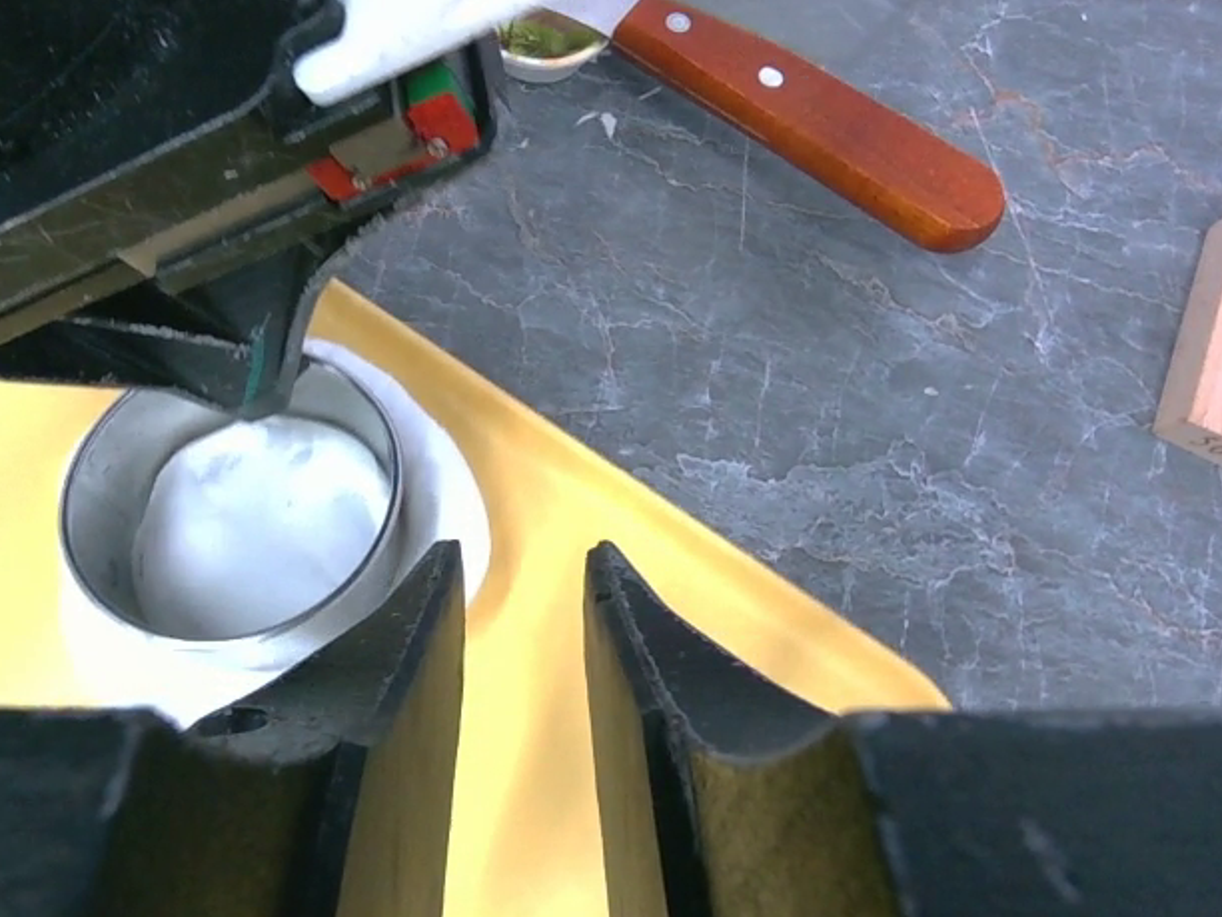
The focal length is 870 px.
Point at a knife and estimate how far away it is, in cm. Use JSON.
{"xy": [921, 188], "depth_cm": 22.3}
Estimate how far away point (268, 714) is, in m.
0.076
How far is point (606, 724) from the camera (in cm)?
10.3
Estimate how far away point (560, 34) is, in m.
0.254
